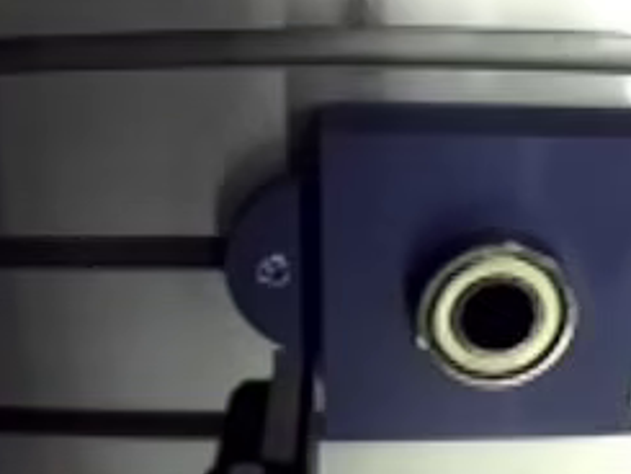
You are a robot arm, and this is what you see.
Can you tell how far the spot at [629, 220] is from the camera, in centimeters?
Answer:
20.6 centimeters
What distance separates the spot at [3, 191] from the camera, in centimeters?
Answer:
23.2 centimeters
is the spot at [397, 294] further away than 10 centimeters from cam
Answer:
yes
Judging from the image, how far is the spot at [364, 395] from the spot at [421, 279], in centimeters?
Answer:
3.2 centimeters
